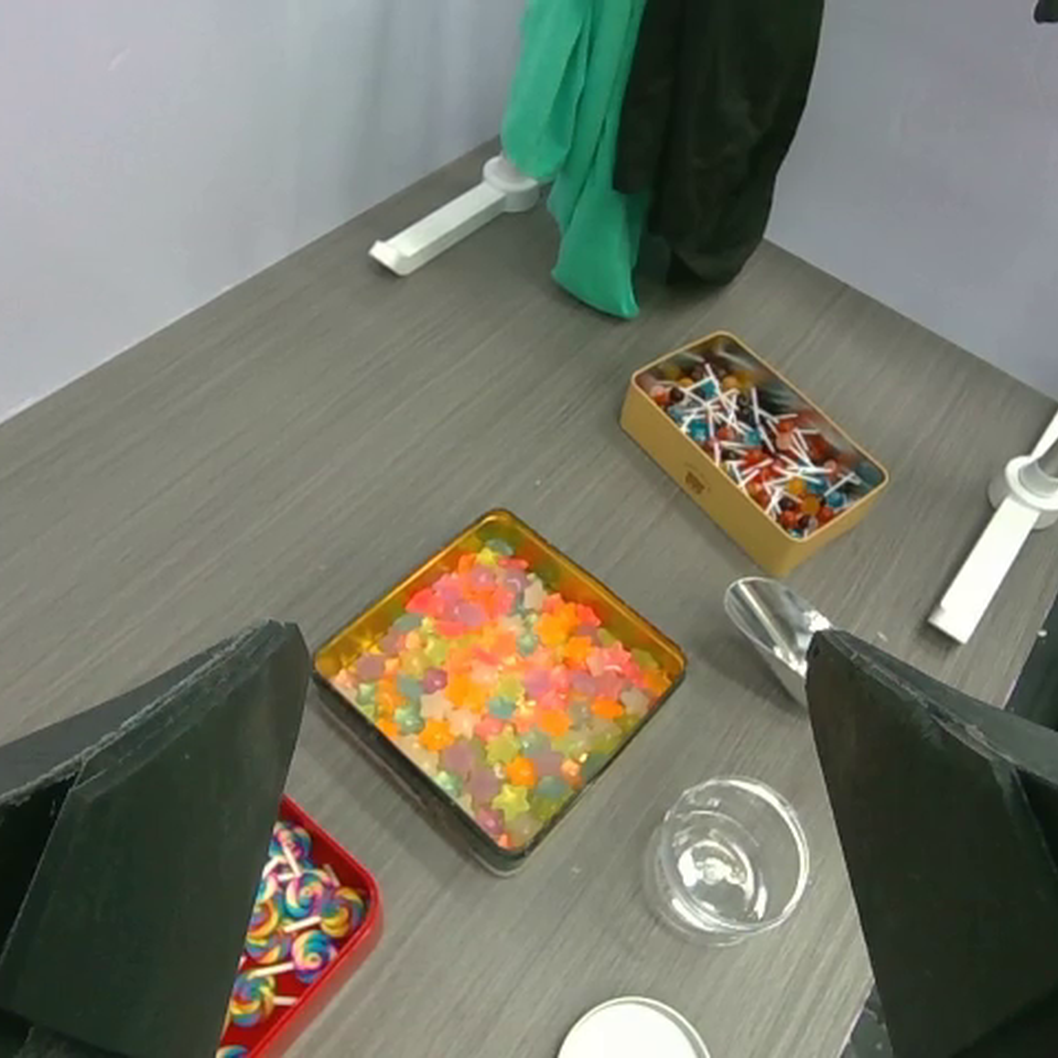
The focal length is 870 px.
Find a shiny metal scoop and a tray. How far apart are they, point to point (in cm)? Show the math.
Shiny metal scoop: at (772, 616), depth ≈ 56.3 cm
Tray: at (565, 726), depth ≈ 54.8 cm
Gap in the image plane ≈ 15.1 cm
Depth gap = 56.3 - 54.8 = 1.5 cm
Distance = sqrt(gap in the image plane^2 + depth gap^2) = sqrt(15.1^2 + 1.5^2) = 15.2 cm
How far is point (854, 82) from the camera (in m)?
0.78
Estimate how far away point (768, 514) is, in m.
0.66
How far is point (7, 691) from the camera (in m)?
0.52
